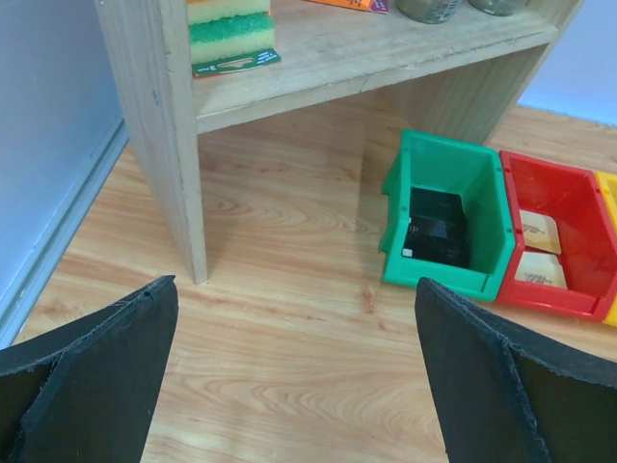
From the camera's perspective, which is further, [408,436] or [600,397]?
[408,436]

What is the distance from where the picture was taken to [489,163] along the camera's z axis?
19.53 inches

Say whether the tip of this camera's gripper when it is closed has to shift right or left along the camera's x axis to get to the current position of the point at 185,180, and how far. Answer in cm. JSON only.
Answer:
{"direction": "left", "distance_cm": 8.2}

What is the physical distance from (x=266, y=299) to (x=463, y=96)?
1.150 ft

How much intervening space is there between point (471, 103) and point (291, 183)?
9.58 inches

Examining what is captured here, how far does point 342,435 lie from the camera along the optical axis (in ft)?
1.20

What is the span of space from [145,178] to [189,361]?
22.9 cm

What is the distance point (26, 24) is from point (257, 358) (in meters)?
0.38

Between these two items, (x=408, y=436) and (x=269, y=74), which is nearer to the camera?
(x=269, y=74)

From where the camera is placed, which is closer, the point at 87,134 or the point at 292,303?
the point at 292,303

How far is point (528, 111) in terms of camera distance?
2.304ft

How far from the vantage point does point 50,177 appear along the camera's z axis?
0.46 m

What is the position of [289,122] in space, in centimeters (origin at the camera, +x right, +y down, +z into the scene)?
(-2.7, -15.3, 58.9)

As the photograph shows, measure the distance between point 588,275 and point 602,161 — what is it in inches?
11.13

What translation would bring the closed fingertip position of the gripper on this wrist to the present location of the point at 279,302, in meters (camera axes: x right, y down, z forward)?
(-0.026, 0.054, 0.280)

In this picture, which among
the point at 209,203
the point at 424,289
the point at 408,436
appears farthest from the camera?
the point at 209,203

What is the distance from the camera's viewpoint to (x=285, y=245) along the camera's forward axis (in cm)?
47.1

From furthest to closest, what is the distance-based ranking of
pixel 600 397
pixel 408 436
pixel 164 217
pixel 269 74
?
pixel 164 217 → pixel 408 436 → pixel 269 74 → pixel 600 397

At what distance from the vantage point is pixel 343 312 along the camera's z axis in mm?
435

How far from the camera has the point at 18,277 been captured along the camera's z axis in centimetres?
41.6

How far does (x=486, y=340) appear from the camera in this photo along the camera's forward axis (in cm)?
9.4

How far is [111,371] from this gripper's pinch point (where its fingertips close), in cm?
7.0

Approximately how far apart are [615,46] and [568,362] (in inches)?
29.73

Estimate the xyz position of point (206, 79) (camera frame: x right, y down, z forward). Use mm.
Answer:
(-70, -104, 285)

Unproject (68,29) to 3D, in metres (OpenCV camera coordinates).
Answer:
(-0.259, -0.218, 0.441)

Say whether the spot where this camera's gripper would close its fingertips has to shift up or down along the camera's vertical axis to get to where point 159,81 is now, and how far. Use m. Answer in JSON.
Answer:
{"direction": "up", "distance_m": 0.108}

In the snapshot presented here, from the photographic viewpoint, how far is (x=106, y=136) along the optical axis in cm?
53.8
